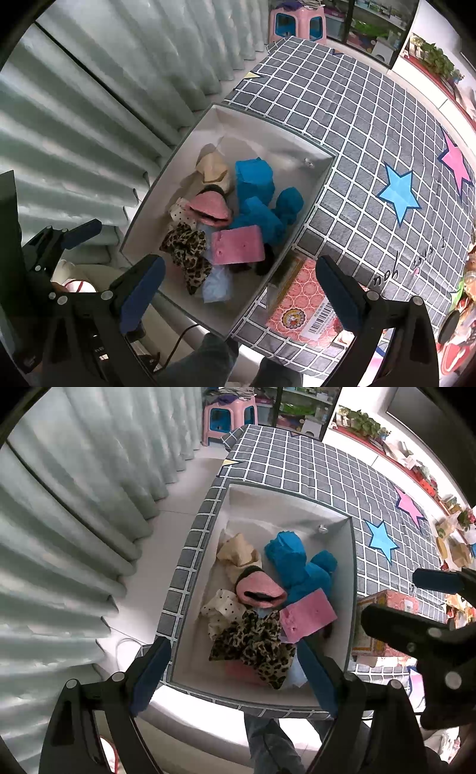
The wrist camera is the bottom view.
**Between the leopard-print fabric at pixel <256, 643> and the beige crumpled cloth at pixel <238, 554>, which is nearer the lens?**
The leopard-print fabric is closer.

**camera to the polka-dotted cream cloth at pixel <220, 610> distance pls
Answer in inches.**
The polka-dotted cream cloth at pixel <220, 610> sits about 8.9 in away.

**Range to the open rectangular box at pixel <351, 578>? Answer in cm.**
Roughly 21.5 cm.

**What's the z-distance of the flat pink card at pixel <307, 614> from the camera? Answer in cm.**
Approximately 21.4 cm.

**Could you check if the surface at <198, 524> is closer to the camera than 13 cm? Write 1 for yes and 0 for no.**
0

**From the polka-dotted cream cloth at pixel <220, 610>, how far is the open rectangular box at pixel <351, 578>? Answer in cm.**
Approximately 18.4 cm.

